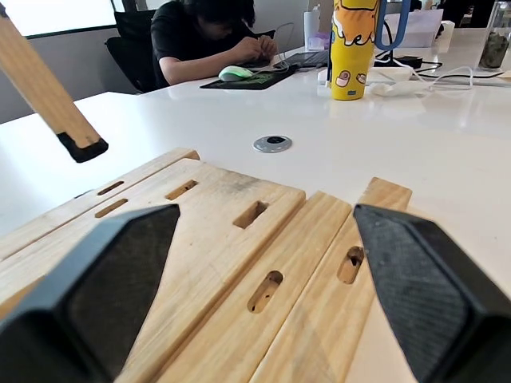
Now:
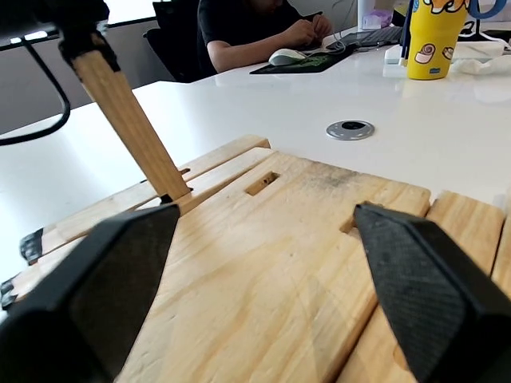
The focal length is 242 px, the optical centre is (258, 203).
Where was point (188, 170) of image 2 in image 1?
[122, 182]
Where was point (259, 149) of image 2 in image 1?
[187, 160]
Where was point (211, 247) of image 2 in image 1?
hidden
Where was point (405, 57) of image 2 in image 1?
[329, 80]
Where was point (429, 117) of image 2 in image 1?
[336, 133]
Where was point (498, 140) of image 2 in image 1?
[380, 152]
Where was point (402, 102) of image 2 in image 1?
[320, 120]
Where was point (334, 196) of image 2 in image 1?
[237, 198]
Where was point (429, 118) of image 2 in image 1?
[336, 134]
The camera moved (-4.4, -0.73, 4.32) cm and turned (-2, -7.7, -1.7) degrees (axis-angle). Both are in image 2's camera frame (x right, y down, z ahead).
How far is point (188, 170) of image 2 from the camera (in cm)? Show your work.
Match in image 1: (122, 182)
Lens distortion: small
With the camera's turn undone = (122, 182) rotated by (2, 7.7, 1.7) degrees = (162, 172)
Disparity in x = 162 - 188 = -26 px
Pixels from centre = 162 - 258 = -96 px
Depth = (focal length × move right - pixels from centre × move ahead) / disparity = (242 × (-4.4) - (-96) × 4.32) / (-26) = (-1064.8 - (-414.72)) / (-26) = -650.08 / (-26) = 25.0 cm
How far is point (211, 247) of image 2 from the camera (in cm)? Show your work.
Match in image 1: hidden, so can't triangulate
Depth by eye ≈ 15.2 cm
